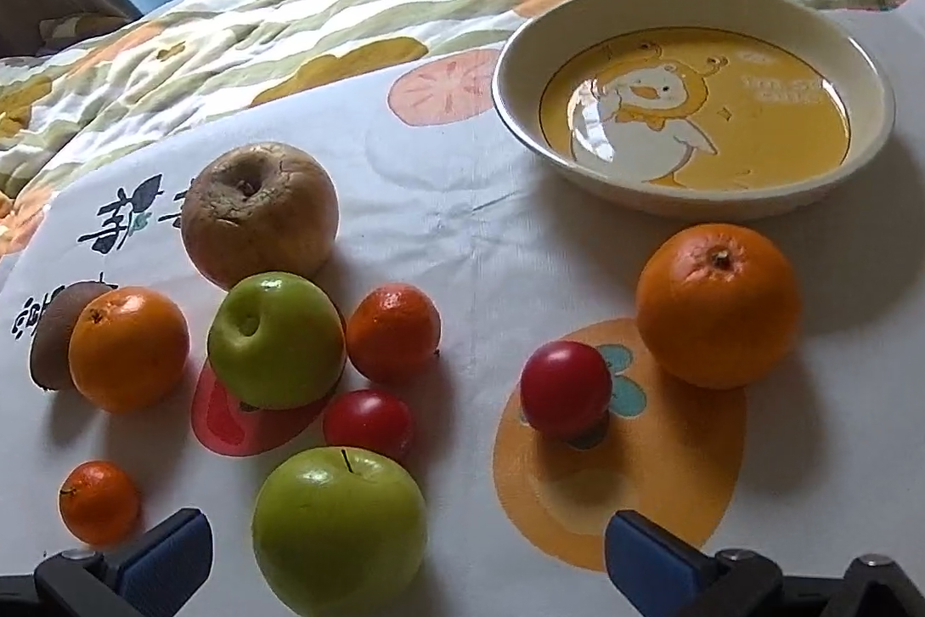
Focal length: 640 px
Would a robot be mistaken if it reported that the red tomato at pixel [565, 376] appears left of the reddish mandarin at pixel [393, 331] in the camera image?
A. no
B. yes
B.
To make the centring error on the empty yellow duck plate at pixel [695, 99] worse, should the camera be rotated left or right?
A. right
B. left
B.
In a mirrored, selfie-style preview of this shot, which way from the red tomato at pixel [565, 376] is the small tomato at pixel [368, 424]: left or right?
A. left
B. right
B.
